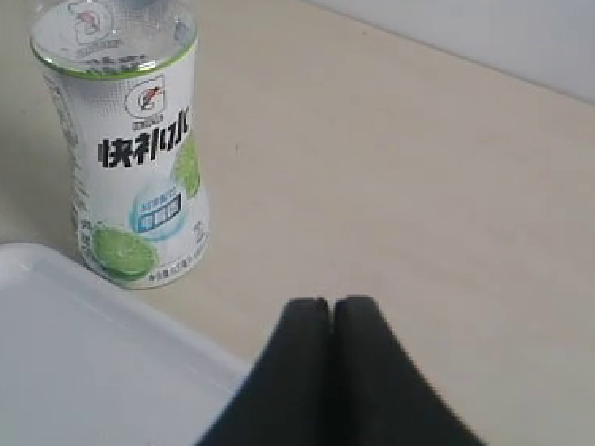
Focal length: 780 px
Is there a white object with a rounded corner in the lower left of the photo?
Yes, a white object with a rounded corner is in the lower left.

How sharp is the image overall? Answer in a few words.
Slightly soft and low resolution.

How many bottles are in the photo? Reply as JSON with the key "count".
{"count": 1}

Compared with the spot at pixel x=69, y=27, is the spot at pixel x=307, y=137 closer to the camera? Format: JSON
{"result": false}

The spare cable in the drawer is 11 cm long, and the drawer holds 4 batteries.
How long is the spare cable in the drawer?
The spare cable in the drawer is 11 cm long.

